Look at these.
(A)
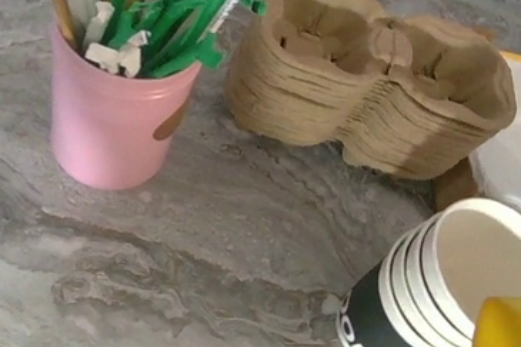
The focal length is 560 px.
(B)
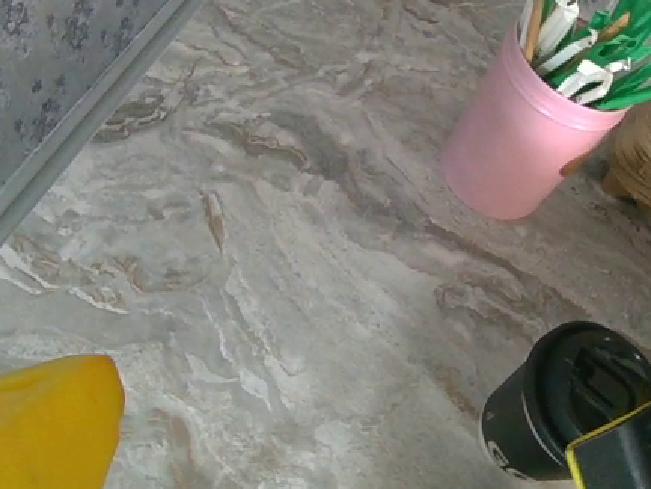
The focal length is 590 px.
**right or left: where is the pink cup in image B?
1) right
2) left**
1)

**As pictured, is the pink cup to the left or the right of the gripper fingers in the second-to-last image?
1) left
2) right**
1)

